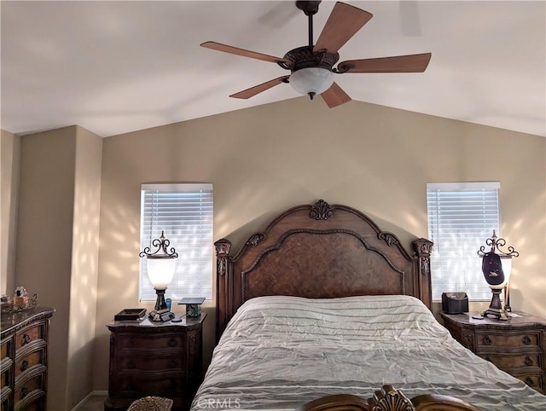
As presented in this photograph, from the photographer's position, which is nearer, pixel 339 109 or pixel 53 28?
pixel 53 28

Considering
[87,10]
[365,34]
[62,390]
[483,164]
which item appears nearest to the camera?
[87,10]

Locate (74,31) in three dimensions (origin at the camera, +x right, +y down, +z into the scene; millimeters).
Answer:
(-1066, -937, 2037)

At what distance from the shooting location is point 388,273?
3473mm

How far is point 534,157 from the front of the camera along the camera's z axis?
363cm

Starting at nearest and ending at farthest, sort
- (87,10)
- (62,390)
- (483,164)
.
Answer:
(87,10)
(62,390)
(483,164)

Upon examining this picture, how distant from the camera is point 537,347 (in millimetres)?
3100

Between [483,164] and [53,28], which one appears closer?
[53,28]

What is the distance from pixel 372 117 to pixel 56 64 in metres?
2.71

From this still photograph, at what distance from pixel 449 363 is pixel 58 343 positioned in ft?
9.60

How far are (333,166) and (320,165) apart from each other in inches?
4.9

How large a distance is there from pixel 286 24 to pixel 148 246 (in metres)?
2.40

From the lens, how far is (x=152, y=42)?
2277 mm

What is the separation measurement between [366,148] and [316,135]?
19.7 inches

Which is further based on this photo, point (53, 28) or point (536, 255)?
point (536, 255)

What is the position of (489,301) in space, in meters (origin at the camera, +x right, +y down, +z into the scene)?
(2.04, 0.90, 3.57)

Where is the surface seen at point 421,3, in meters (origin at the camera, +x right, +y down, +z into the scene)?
(0.81, -1.10, 2.07)

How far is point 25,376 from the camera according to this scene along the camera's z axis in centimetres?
241

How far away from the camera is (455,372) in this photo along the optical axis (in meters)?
2.05

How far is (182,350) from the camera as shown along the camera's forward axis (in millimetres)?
3102

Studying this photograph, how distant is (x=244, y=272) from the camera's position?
11.4 ft

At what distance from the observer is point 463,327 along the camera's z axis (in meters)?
3.10

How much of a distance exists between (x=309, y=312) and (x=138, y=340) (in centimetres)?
142
